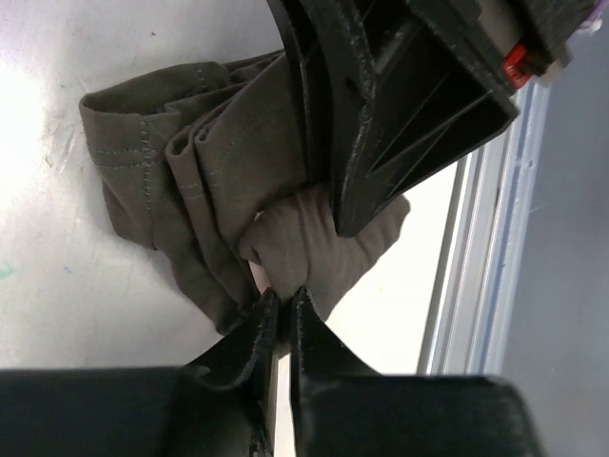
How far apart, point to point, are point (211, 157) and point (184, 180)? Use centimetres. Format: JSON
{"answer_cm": 1.2}
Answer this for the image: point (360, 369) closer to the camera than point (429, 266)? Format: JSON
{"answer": true}
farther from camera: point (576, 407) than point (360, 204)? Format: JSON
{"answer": true}
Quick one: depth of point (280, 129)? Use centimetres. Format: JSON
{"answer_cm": 12.9}
